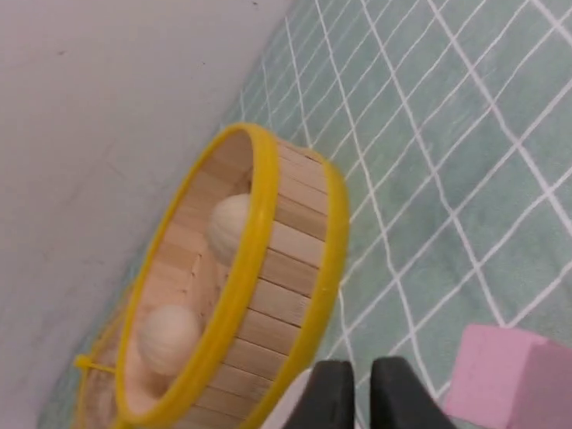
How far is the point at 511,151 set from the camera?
34.1 centimetres

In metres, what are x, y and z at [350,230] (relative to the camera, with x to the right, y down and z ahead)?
(0.042, 0.011, 0.460)

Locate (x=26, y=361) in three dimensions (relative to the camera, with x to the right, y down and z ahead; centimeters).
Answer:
(-39.0, 22.2, 109.0)

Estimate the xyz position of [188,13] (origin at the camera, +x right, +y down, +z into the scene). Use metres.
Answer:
(-0.110, -0.228, 0.814)

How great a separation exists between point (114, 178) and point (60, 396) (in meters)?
0.37

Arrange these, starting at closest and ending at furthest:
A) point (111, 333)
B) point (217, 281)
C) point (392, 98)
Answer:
point (392, 98) < point (217, 281) < point (111, 333)

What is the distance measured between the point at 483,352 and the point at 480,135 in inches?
6.14

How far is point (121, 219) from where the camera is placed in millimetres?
971

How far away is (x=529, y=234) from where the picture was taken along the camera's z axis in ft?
1.00

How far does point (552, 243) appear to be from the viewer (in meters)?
0.29

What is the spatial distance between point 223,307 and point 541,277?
194 millimetres

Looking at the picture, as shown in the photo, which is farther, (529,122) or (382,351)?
(382,351)

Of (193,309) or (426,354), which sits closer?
(426,354)

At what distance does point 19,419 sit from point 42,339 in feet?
0.55

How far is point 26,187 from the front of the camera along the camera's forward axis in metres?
0.93

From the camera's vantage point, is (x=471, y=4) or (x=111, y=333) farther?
(x=111, y=333)

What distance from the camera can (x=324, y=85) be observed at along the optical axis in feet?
2.01

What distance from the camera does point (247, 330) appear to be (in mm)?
423

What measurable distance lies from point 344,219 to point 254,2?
430 millimetres

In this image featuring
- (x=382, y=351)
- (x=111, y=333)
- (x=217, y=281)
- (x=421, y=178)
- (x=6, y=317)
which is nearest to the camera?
(x=382, y=351)

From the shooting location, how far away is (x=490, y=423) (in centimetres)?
23.2

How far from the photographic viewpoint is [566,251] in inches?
11.10

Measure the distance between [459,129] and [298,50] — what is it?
363mm
